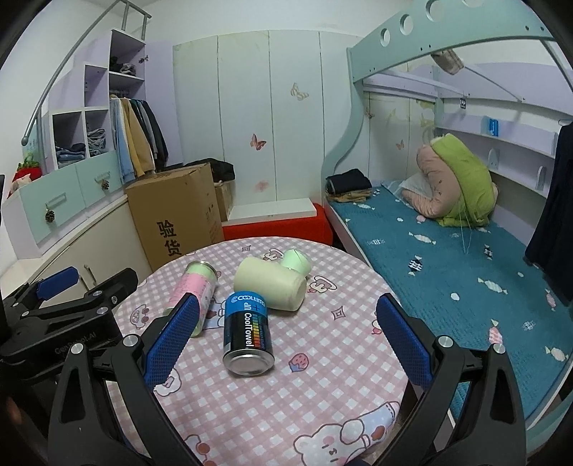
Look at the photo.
* **distant one of the spot at 359,252, the spot at 368,174:** The spot at 368,174
* **distance the spot at 181,165 to the spot at 266,234:** 876 mm
* **which nearer the spot at 147,163 vs the spot at 262,360:** The spot at 262,360
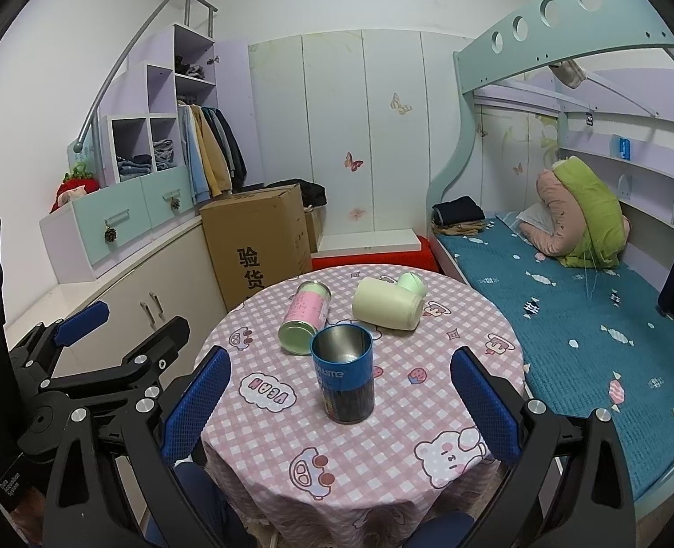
* **distant one of the spot at 264,211, the spot at 303,116:** The spot at 303,116
* **distance the spot at 488,148 to the spot at 533,395:** 1623 mm
* **which nearer the spot at 488,148 vs the spot at 533,395:** The spot at 533,395
